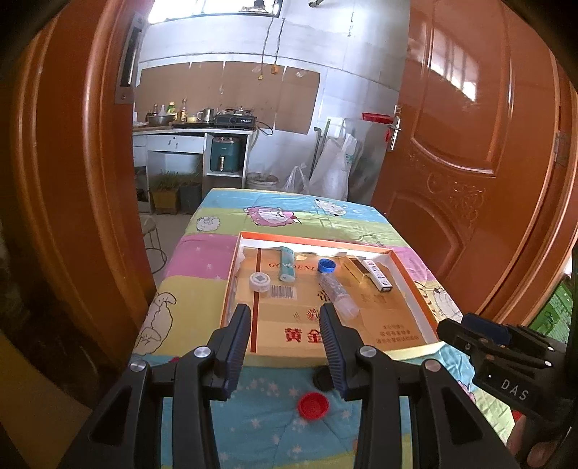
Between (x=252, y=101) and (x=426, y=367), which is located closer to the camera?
(x=426, y=367)

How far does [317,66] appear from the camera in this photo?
1.503 metres

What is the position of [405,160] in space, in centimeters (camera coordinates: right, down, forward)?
(53.9, -41.8, 84.2)

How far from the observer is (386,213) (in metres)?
1.010

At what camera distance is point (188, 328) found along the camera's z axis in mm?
236

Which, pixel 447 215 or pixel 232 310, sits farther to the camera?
pixel 447 215

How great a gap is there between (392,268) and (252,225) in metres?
0.301

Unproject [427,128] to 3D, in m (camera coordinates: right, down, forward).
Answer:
(0.577, -0.511, 0.674)

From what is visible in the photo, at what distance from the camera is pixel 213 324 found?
0.818 feet

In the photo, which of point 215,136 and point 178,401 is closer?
point 178,401

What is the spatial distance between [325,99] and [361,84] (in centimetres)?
42.6

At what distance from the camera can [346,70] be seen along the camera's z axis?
60.46 inches

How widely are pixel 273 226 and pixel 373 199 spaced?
85.5 centimetres

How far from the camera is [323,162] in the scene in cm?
152.9

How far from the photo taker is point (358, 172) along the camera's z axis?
158.1cm

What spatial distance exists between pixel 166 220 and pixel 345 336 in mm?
1884

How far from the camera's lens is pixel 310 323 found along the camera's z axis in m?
0.273

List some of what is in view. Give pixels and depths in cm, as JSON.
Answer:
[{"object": "teal tube", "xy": [287, 264], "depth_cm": 34.5}, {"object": "red cap", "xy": [313, 406], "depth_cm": 18.3}, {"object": "white round jar", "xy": [259, 282], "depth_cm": 29.7}, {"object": "white patterned box", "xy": [378, 275], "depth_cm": 36.4}, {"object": "gold box", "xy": [358, 269], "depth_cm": 36.3}, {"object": "kitchen counter", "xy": [192, 130], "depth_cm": 131.2}]
